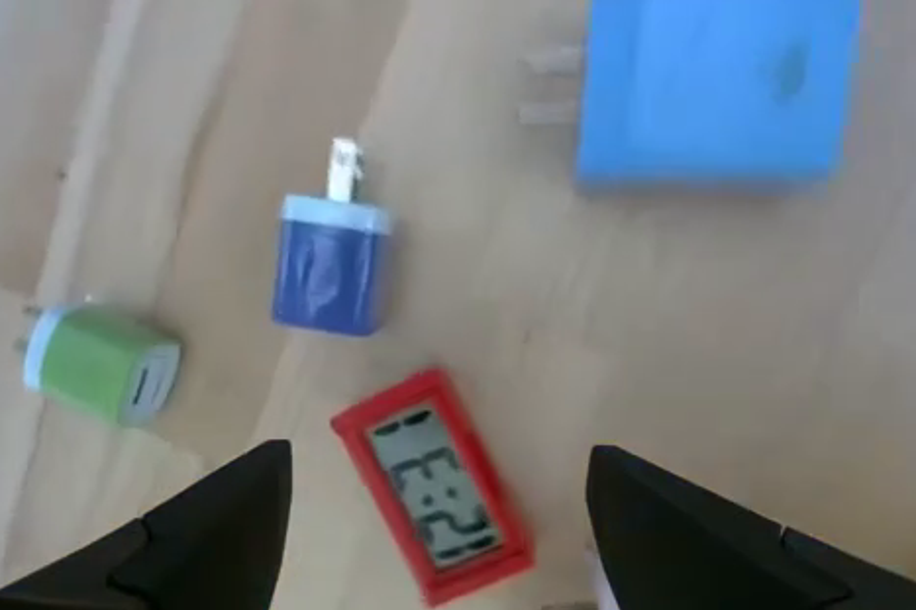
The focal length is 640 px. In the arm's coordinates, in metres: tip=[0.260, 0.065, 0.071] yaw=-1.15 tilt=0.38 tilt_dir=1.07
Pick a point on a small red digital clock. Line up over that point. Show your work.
Small red digital clock: at (408, 434)
Spot straight below the gripper: (478, 409)
Offset right in the picture ~ -0.018 m
Offset up in the picture ~ -0.006 m
Picture right, in the arm's axes = (cos(yaw), sin(yaw)) = (cos(-1.15), sin(-1.15)) = (0.408, -0.913)
Picture up, in the arm's axes = (-sin(yaw), cos(yaw)) = (0.913, 0.408)
Move = offset right * picture right + offset up * picture up = -0.018 * (0.408, -0.913) + (-0.006) * (0.913, 0.408) = (-0.013, 0.014) m
Goal = tip + move = (0.260, 0.065) + (-0.013, 0.014) = (0.247, 0.079) m
Length of the move = sqrt((-0.013)**2 + 0.014**2) = 0.019 m
Already lined up (within 0.02 m)? 0.019 < 0.02, so yes
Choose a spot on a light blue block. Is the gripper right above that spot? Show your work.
Light blue block: at (718, 75)
Spot straight below the gripper: (478, 409)
Offset right in the picture ~ 0.057 m
Offset up in the picture ~ 0.082 m
Picture right, in the arm's axes = (cos(yaw), sin(yaw)) = (cos(-1.15), sin(-1.15)) = (0.408, -0.913)
Picture up, in the arm's axes = (-sin(yaw), cos(yaw)) = (0.913, 0.408)
Move = offset right * picture right + offset up * picture up = 0.057 * (0.408, -0.913) + 0.082 * (0.913, 0.408) = (0.098, -0.019) m
Goal = tip + move = (0.260, 0.065) + (0.098, -0.019) = (0.358, 0.046) m
Length of the move = sqrt(0.098**2 + (-0.019)**2) = 0.100 m
Lined up (within 0.02 m)? 0.100 >= 0.02, so no
